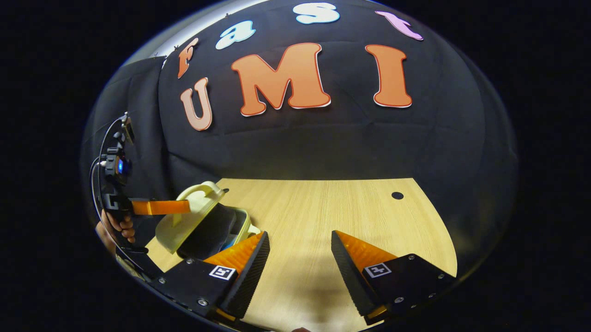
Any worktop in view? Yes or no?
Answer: Yes
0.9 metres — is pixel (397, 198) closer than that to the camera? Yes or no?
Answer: Yes
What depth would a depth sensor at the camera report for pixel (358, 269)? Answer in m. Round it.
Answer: About 0.07 metres from the camera.
